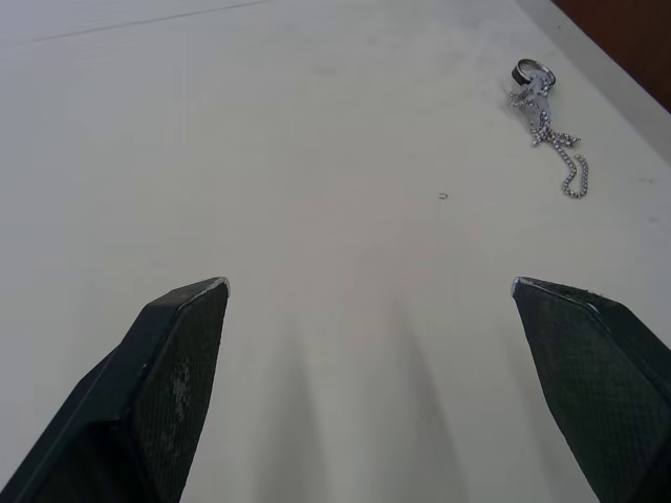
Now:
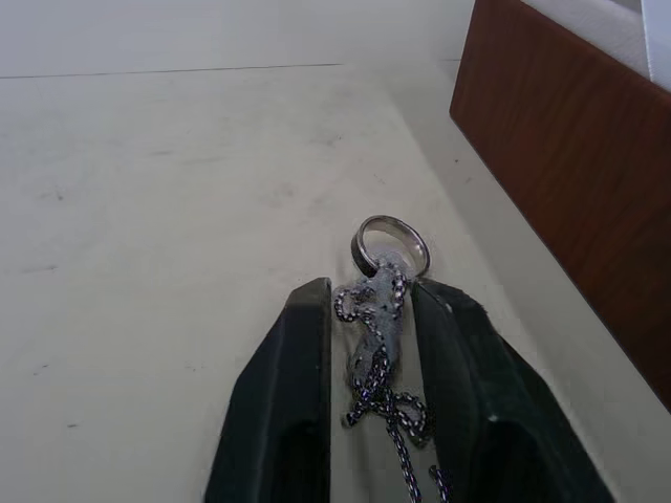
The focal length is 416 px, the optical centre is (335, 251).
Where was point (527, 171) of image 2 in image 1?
[610, 24]
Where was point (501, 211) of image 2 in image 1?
[592, 53]
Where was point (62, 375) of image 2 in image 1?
[393, 140]
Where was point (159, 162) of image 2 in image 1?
[379, 46]
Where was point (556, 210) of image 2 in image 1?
[629, 43]
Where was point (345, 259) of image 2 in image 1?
[505, 84]
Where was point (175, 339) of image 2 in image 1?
[438, 123]
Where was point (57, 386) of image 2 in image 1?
[394, 144]
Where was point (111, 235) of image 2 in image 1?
[378, 84]
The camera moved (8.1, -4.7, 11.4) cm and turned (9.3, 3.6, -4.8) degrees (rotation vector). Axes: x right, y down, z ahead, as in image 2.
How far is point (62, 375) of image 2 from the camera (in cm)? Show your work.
Same point in image 1: (393, 140)
Lens distortion: small
Without the rotation = (393, 140) rotated by (-9.3, -3.6, 4.8) degrees = (371, 214)
Shift in x = 371 - 62 = 309 px
Pixels from centre = 371 - 335 = 36 px
Depth = (focal length × move right - pixels from centre × move ahead) / shift = (416 × 8.1 - 36 × 11.4) / 309 = (3369.6 - 410.4) / 309 = 2959.2 / 309 = 9.6 cm
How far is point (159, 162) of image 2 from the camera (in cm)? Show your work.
Same point in image 1: (379, 46)
Lens distortion: small
Without the rotation = (379, 46) rotated by (-9.3, -3.6, 4.8) degrees = (364, 128)
Shift in x = 364 - 159 = 205 px
Pixels from centre = 364 - 335 = 29 px
Depth = (focal length × move right - pixels from centre × move ahead) / shift = (416 × 8.1 - 29 × 11.4) / 205 = (3369.6 - 330.6) / 205 = 3039 / 205 = 14.8 cm
